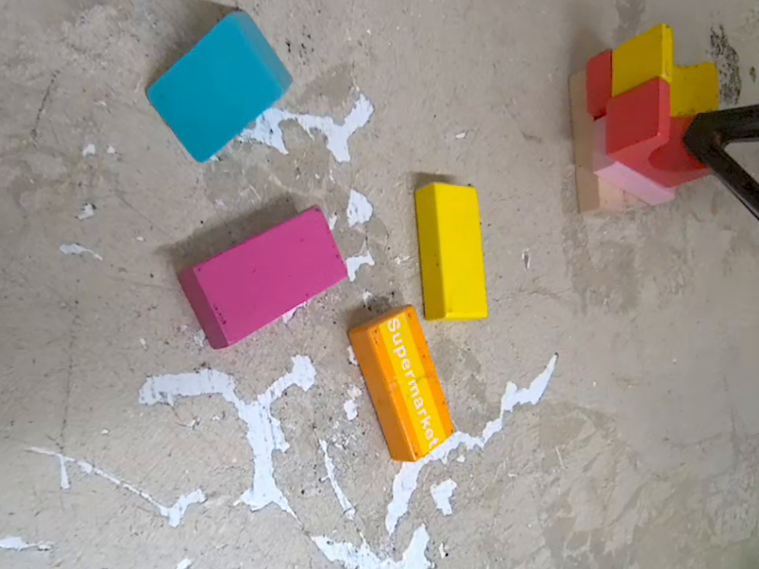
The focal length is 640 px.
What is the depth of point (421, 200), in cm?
29.2
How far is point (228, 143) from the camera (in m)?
0.24
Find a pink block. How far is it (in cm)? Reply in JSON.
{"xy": [634, 183], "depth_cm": 36.7}
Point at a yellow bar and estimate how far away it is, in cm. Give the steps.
Location: (450, 251)
Opposite edges: (446, 183), (457, 321)
Size in pixels = sqrt((457 - 446)^2 + (321 - 183)^2) = 138 px
Real size ≈ 5.9 cm
Depth = focal length * real size / size in pixels = 640 * 5.9 / 138 = 27.4 cm
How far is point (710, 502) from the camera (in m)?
0.44
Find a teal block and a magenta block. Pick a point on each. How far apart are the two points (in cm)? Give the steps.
Teal block: at (219, 84), depth ≈ 22.4 cm
Magenta block: at (264, 275), depth ≈ 23.3 cm
Difference across the image ≈ 6.3 cm
Depth difference = 23.3 - 22.4 = 0.9 cm
Distance = sqrt(difference across the image^2 + depth difference^2) = sqrt(6.3^2 + 0.9^2) = 6.4 cm
